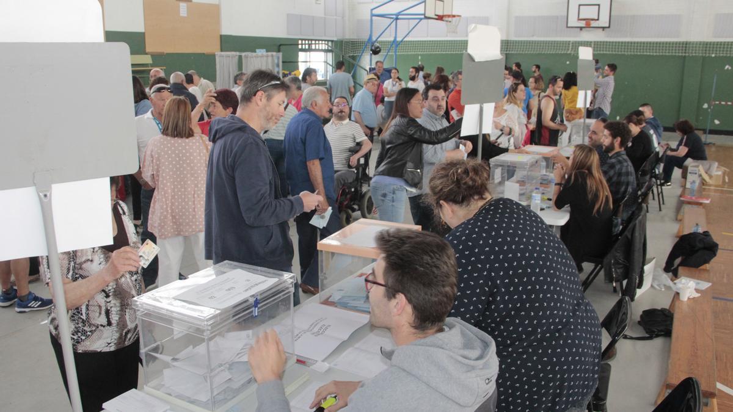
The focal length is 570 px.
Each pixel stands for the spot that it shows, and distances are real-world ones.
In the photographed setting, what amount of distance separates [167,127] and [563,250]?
262 centimetres

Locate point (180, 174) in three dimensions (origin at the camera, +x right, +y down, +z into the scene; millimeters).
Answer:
(-1192, -200, 3672)

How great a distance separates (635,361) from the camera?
143 inches

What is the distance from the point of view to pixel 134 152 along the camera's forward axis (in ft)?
4.63

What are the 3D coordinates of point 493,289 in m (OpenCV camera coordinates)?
(0.41, 0.27, 1.85)

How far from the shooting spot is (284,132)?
5621 mm

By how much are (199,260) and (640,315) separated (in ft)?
10.5

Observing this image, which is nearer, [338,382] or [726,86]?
[338,382]

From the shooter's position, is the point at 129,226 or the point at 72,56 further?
the point at 129,226

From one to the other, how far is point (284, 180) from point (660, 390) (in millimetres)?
3205

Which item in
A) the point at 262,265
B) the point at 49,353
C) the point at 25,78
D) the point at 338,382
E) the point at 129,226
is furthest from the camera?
the point at 49,353

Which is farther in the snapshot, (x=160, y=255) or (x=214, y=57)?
(x=214, y=57)

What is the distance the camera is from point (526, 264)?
1.85m

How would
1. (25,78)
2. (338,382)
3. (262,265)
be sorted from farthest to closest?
(262,265)
(338,382)
(25,78)

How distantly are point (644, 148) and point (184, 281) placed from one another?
232 inches

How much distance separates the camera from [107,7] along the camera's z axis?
992 cm

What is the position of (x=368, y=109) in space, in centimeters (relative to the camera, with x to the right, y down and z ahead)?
(2, -142, 841)

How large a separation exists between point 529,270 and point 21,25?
4.99 feet

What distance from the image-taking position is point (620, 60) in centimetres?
1392

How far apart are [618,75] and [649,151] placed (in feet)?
28.3

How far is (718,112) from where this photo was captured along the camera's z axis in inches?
518

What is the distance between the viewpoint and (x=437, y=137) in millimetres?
4156

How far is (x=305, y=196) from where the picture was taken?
2.72 meters
